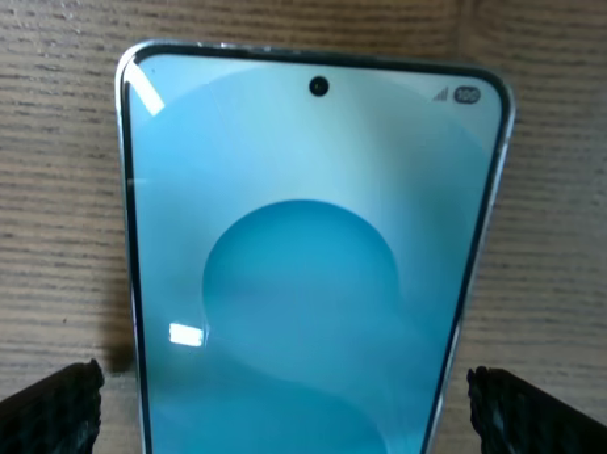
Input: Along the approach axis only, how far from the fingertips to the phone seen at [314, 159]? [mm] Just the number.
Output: 7
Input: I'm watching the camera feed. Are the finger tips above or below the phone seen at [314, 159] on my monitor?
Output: below
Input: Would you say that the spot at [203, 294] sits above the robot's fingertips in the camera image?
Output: yes
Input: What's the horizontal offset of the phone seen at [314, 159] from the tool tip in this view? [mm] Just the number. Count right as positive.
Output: +5
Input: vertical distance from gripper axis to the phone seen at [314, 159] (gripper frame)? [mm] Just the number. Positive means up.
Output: +50
